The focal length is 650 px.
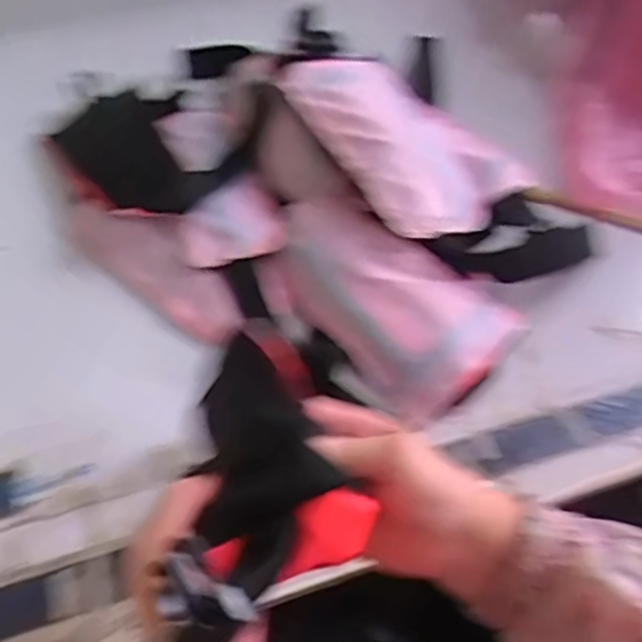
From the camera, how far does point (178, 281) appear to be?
0.627m

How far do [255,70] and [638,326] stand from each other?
499 millimetres

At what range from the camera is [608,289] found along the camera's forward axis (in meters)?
0.644

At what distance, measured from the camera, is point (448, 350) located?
1.847ft

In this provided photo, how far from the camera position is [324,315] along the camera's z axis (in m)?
0.602

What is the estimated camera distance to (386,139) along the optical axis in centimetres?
63.8

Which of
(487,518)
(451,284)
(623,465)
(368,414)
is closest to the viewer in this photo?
(487,518)

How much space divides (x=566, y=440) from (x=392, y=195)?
0.873 ft

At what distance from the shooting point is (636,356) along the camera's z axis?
61.8 centimetres

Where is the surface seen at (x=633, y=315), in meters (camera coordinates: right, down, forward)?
(0.298, -0.004, 0.640)

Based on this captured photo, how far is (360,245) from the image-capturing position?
61.1 cm

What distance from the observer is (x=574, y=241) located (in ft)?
2.068

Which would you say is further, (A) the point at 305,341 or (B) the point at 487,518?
(A) the point at 305,341

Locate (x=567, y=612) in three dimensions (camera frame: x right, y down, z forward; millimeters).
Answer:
(127, 150, 334)

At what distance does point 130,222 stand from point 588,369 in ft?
1.514

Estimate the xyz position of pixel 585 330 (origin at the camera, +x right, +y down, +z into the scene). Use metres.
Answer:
(0.247, 0.009, 0.626)

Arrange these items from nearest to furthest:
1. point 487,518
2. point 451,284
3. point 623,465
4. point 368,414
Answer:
point 487,518 < point 368,414 < point 623,465 < point 451,284

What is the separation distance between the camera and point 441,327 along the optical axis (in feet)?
1.876

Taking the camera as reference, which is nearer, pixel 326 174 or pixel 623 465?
pixel 623 465

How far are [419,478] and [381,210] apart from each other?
1.098 feet

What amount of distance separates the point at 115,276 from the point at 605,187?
0.533m

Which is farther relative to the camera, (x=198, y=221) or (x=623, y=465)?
(x=198, y=221)

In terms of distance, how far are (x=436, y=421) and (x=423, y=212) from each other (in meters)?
0.195
